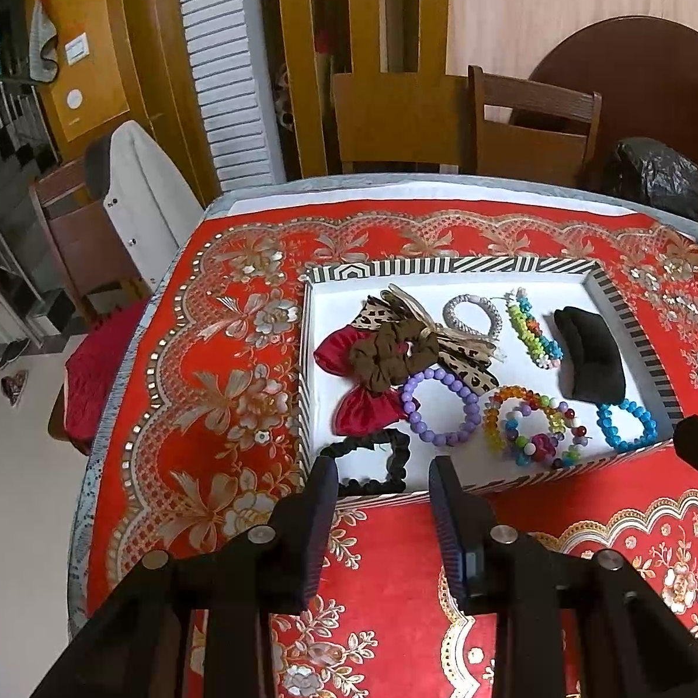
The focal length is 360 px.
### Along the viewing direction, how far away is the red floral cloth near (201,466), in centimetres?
26.6 centimetres.

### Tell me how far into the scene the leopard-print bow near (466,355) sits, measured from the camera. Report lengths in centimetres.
30.2 centimetres.

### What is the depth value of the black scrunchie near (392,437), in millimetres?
270 millimetres.

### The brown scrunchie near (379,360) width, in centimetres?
4.6 centimetres.

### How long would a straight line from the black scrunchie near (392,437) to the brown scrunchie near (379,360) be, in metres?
0.061 metres.

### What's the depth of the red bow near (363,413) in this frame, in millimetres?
275 millimetres.

